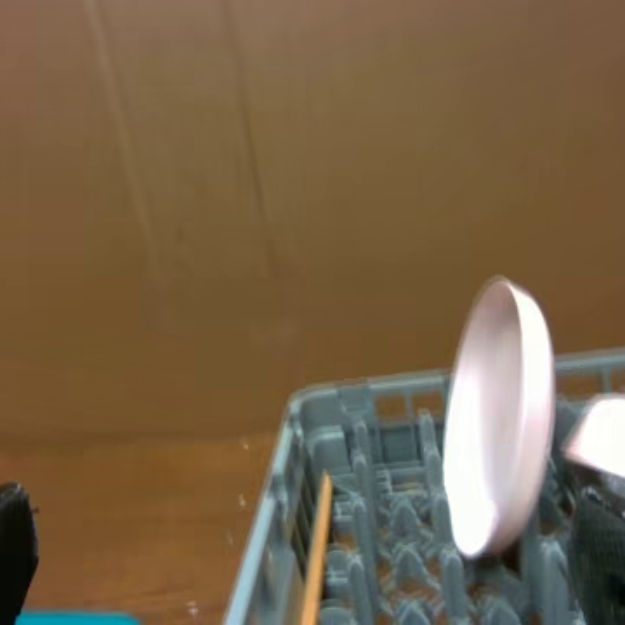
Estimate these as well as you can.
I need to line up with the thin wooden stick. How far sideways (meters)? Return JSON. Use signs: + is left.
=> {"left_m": -0.009}
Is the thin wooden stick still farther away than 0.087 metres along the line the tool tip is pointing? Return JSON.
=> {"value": true}
